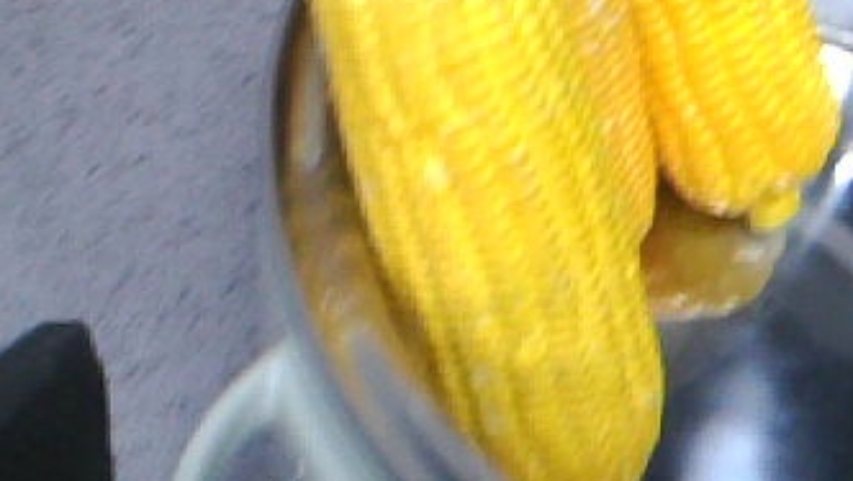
### What's the distance from the claw tips to the corn near <504, 240> (millimetres)?
121 millimetres

